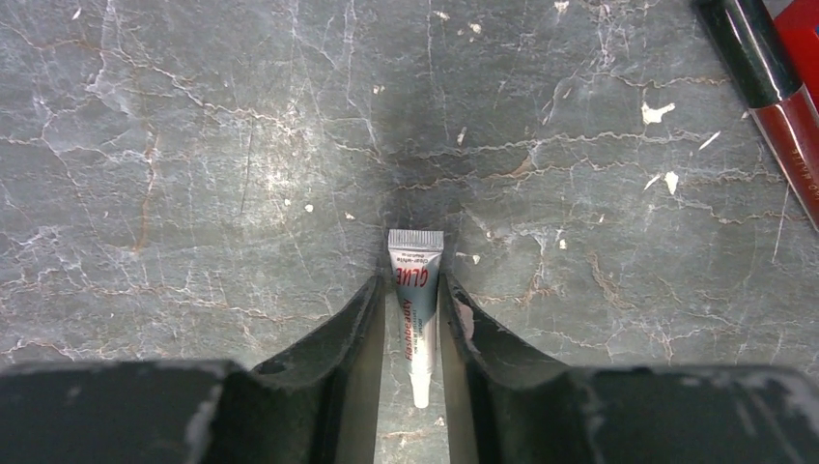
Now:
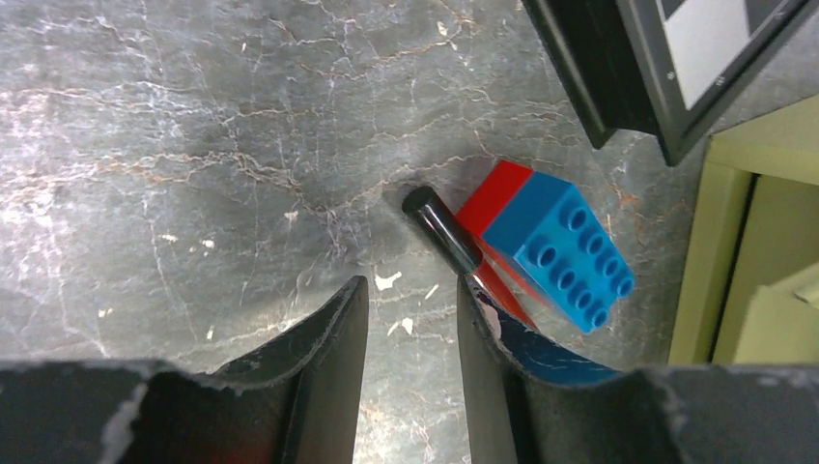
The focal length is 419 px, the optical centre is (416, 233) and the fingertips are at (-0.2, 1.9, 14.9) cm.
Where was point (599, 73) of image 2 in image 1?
out of view
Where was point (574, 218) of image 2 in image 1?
out of view
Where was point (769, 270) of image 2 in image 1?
out of view
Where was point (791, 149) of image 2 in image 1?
out of view
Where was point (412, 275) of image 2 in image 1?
[688, 111]
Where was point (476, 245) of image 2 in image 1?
[794, 62]
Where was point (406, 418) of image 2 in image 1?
[648, 314]
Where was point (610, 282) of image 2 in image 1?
out of view
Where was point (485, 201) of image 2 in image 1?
out of view
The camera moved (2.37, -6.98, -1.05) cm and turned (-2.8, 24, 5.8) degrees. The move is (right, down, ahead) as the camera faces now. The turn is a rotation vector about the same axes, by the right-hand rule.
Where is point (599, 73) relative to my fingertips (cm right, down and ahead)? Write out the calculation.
In image 1: out of view, so can't triangulate
Depth ≈ 15.2 cm
Right of the camera = (x - centre x) × depth / focal length = (599 - 416) × 15.2 / 419 = 6.6 cm
Down from the camera = (y - centre y) × depth / focal length = (73 - 233) × 15.2 / 419 = -5.8 cm
Offset = (right, down, depth) - fingertips = (6.6, -5.8, 15.2) - (-0.2, 1.9, 14.9) = (6.8, -7.7, 0.3) cm
Would the fingertips close on that exact spot? no
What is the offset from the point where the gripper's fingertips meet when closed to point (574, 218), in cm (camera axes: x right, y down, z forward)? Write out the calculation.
In image 1: out of view, so can't triangulate
Depth ≈ 14.3 cm
Right of the camera = (x - centre x) × depth / focal length = (574 - 416) × 14.3 / 419 = 5.4 cm
Down from the camera = (y - centre y) × depth / focal length = (218 - 233) × 14.3 / 419 = -0.5 cm
Offset = (right, down, depth) - fingertips = (5.4, -0.5, 14.3) - (-0.2, 1.9, 14.9) = (5.6, -2.4, -0.6) cm
Would the fingertips close on that exact spot? no
